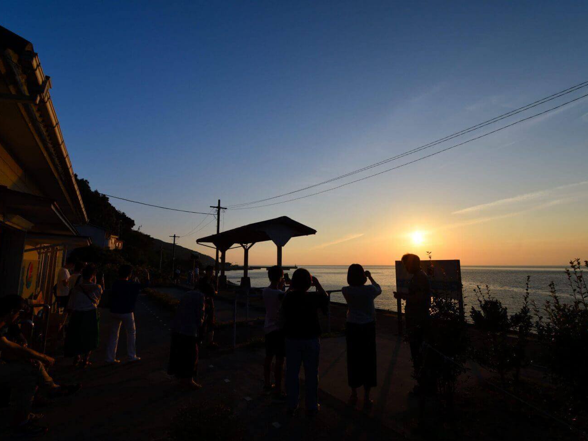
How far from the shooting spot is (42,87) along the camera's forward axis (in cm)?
366

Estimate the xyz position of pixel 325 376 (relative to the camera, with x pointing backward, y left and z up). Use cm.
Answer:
(-538, -53, -262)

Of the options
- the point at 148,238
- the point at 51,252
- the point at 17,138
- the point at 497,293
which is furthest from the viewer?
the point at 148,238

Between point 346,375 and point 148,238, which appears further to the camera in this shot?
point 148,238

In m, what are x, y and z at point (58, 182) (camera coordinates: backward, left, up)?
(-7.56, 5.48, 0.90)

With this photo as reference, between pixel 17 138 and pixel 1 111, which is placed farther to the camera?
pixel 17 138

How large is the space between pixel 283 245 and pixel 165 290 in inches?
561

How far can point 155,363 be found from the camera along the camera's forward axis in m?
6.05

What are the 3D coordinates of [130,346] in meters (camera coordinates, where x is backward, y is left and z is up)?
(-6.09, 3.08, -2.38)

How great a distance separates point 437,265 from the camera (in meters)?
7.93

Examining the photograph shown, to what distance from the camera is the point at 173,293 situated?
20272mm

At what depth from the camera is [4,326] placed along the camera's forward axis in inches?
145

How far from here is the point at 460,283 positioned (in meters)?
7.28

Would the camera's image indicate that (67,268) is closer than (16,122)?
No

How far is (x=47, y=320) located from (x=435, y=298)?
6491mm

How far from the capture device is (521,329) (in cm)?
531

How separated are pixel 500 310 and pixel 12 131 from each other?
27.5 feet

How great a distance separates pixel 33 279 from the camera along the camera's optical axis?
10.3 m

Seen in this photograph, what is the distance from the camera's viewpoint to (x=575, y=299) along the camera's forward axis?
157 inches

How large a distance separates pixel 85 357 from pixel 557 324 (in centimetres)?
720

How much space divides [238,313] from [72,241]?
6.06 meters

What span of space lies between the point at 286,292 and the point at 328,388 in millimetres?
1858

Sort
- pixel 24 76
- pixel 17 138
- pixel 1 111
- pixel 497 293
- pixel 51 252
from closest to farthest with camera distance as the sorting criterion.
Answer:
pixel 24 76 < pixel 1 111 < pixel 17 138 < pixel 51 252 < pixel 497 293
